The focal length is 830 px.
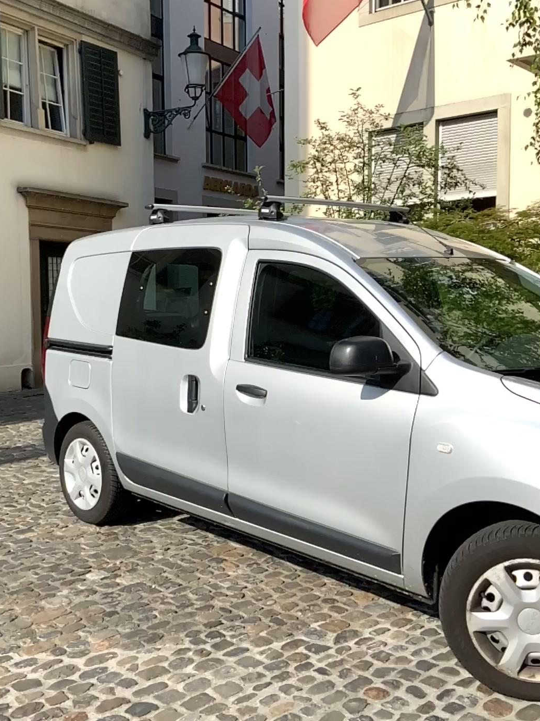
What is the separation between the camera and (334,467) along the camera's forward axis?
336 cm

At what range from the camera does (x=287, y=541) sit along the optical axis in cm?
406

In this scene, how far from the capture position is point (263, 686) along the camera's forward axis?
2.91 metres

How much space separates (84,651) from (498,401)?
1.82m

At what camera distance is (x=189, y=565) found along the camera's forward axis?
4110 millimetres

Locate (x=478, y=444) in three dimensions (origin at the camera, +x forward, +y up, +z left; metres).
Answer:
(2.85, -0.29, -0.71)

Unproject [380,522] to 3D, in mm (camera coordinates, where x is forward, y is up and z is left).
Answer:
(3202, -623, -426)

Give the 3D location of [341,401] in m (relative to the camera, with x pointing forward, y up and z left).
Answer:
(3.32, -0.16, -0.29)

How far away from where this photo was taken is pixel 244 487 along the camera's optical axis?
377cm

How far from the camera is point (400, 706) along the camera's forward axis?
9.08ft

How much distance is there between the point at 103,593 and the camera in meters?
3.77

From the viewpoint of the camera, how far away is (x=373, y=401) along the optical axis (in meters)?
3.21

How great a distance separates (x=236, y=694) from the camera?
2.86 meters
